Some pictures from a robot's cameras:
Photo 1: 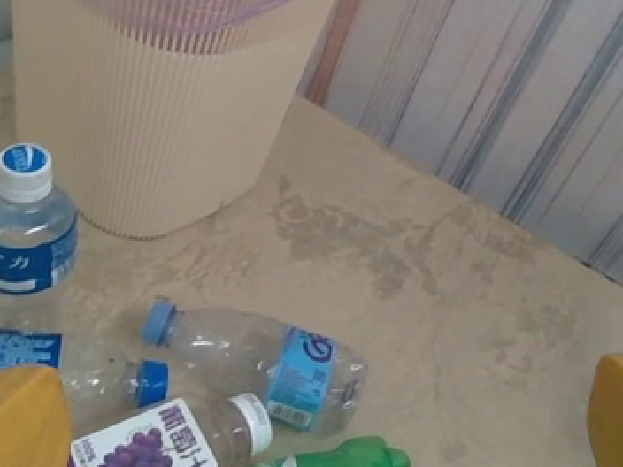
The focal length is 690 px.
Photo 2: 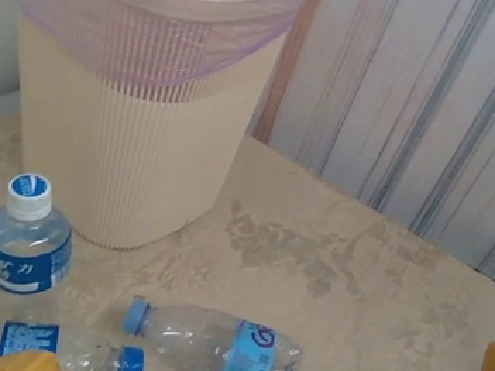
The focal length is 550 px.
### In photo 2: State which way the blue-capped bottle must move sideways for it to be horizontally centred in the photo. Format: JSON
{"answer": "right"}

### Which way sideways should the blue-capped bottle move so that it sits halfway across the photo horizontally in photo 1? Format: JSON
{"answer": "right"}

